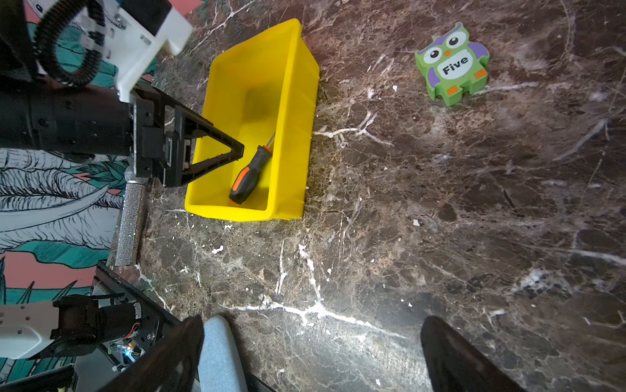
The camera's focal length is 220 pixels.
Relative to the gripper's fingertips, the owl block is positioned 0.15 m to the right, 0.11 m up and 0.20 m forward.
The fingertips would draw level with the screwdriver after a forward move of 0.25 m.
Compared with the jaws, the screwdriver is off to the left.
